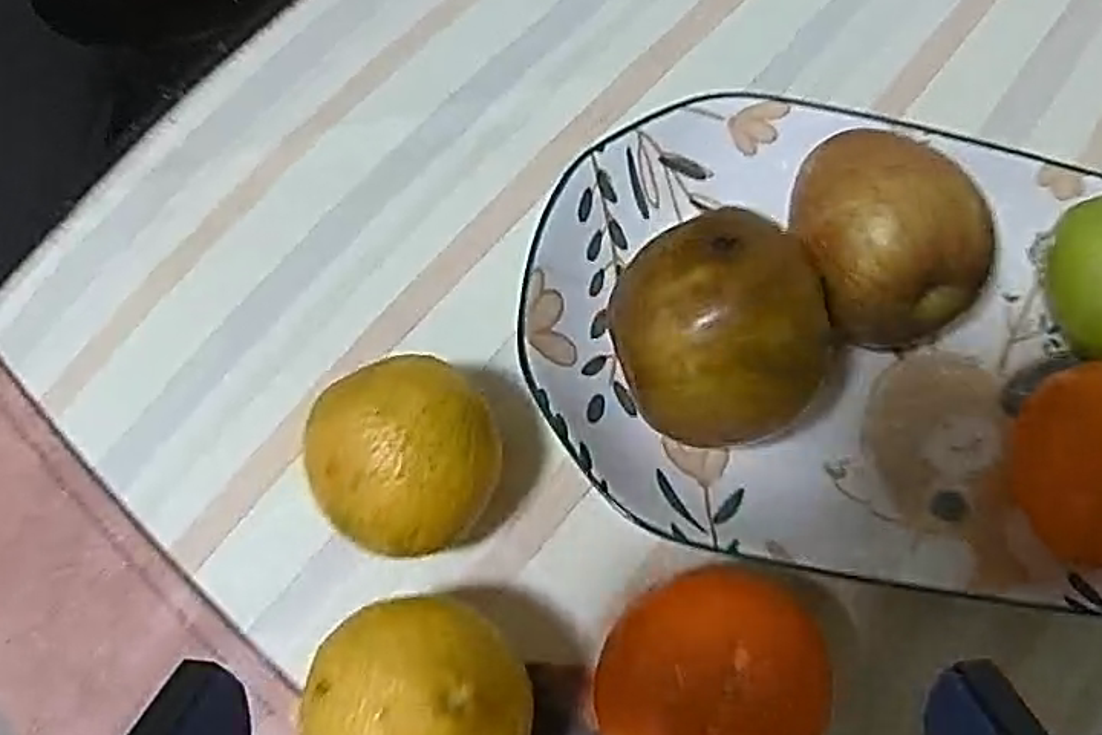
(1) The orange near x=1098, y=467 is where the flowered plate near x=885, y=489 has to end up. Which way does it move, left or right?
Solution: right
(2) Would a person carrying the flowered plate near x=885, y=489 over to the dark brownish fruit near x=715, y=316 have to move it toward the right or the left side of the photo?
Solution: left
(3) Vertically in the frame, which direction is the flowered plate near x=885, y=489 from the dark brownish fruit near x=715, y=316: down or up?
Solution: down
